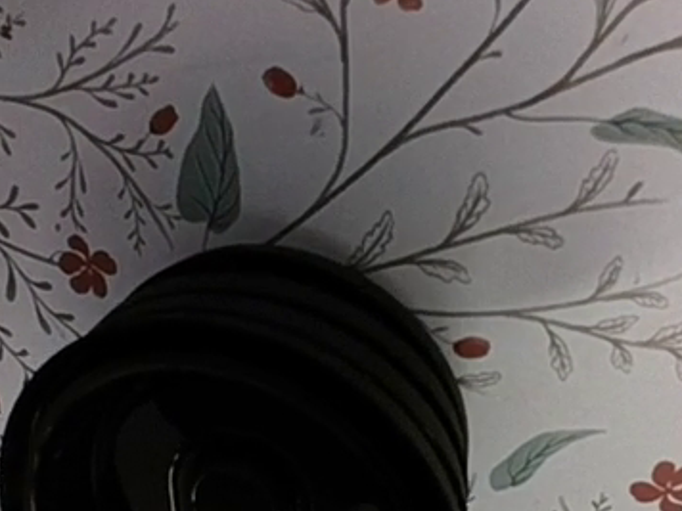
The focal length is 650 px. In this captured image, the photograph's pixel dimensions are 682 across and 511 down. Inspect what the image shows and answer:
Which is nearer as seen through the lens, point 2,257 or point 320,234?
point 320,234

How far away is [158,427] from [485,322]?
0.238 ft

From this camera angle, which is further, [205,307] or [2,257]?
[2,257]

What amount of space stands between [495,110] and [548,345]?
5.3cm

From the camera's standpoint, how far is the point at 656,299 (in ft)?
0.41

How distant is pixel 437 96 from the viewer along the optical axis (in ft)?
0.41

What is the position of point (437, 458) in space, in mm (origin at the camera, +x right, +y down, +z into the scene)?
(15, 32, 99)

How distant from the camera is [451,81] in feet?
0.41

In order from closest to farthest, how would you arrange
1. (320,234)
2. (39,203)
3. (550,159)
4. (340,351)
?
(340,351) < (550,159) < (320,234) < (39,203)

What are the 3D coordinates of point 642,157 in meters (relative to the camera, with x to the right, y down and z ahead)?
(0.058, -0.020, 0.118)

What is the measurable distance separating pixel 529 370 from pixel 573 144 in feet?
0.17

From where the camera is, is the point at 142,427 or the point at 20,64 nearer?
the point at 142,427

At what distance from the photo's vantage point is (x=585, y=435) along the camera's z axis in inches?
5.61

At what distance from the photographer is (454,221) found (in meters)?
0.13

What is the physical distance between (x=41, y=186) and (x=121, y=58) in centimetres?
4.5

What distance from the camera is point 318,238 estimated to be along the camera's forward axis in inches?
5.72

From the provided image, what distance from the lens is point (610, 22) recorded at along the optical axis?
11.1 cm

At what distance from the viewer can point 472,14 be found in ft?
0.39

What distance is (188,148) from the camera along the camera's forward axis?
0.483ft

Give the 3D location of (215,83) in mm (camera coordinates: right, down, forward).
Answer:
(-28, -38, 140)

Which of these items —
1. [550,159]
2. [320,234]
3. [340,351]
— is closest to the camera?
[340,351]

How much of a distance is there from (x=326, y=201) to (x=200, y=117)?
1.37 inches

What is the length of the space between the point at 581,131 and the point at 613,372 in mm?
55
